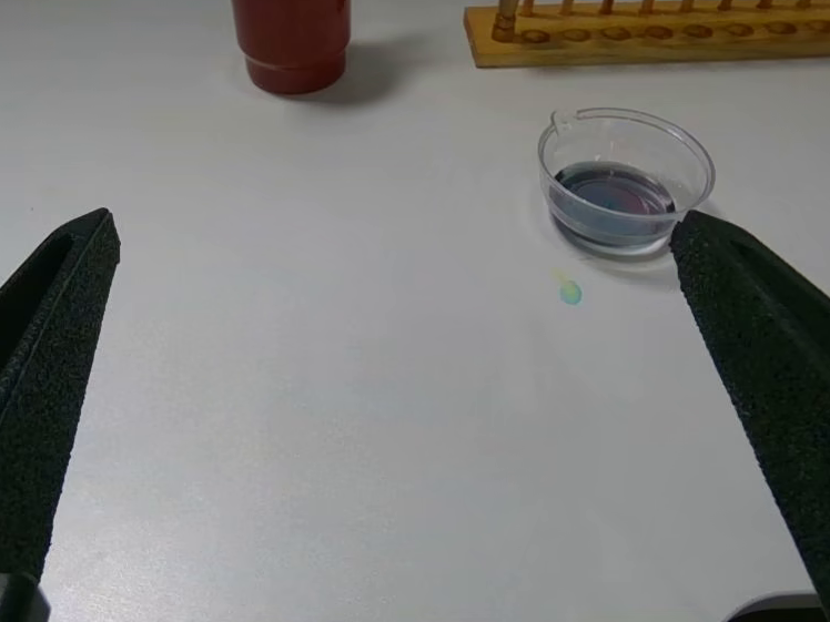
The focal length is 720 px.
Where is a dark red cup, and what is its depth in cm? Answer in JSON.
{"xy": [286, 1], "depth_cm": 43.6}
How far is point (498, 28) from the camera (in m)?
0.503
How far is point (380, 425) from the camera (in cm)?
31.5
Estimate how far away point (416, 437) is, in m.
0.311
